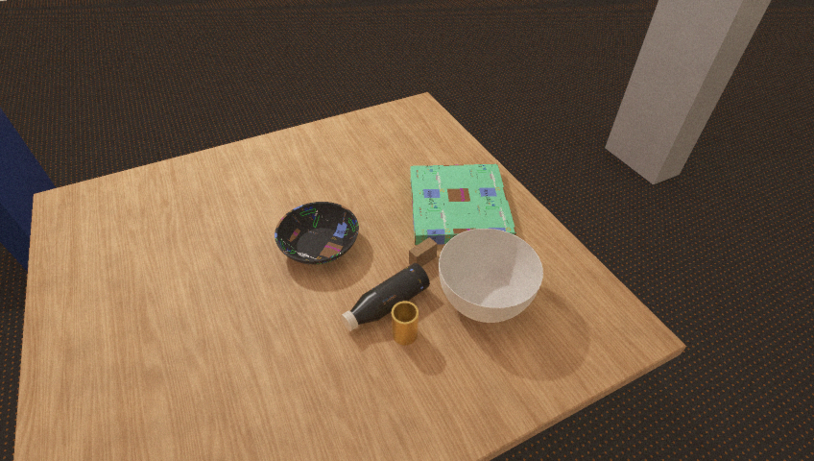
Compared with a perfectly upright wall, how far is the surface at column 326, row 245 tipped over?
90 deg.
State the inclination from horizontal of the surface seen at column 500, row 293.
0 deg.
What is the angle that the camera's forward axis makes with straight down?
44 deg.
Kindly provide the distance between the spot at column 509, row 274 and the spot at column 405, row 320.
20.6 cm.
